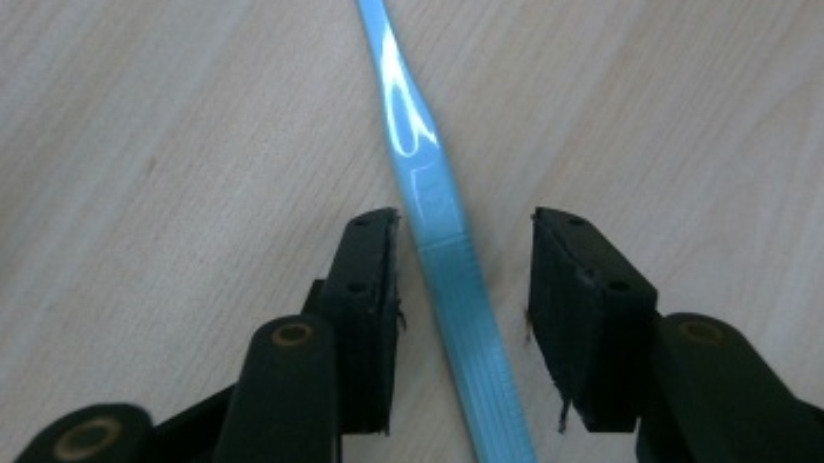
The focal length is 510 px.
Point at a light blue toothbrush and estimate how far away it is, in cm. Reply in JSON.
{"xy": [444, 240], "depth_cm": 11.7}
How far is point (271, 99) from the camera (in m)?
0.12
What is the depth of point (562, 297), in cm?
8.5
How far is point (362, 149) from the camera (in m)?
0.12
